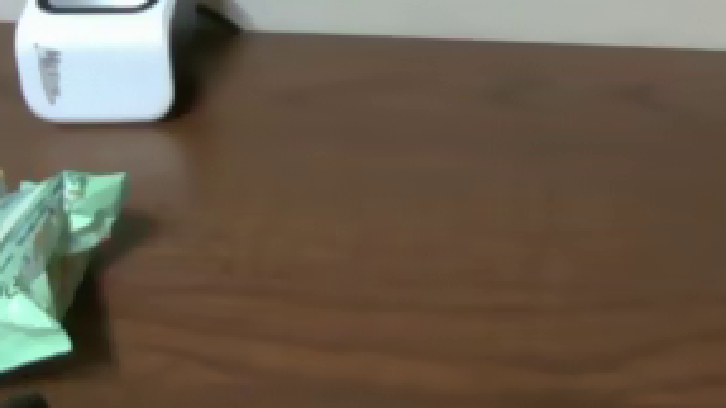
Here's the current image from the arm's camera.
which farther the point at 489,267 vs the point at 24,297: The point at 489,267.
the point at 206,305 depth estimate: 367mm.
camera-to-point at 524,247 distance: 387mm.
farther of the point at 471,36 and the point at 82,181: The point at 471,36.
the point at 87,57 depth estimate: 477mm.
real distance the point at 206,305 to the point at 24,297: 75mm.
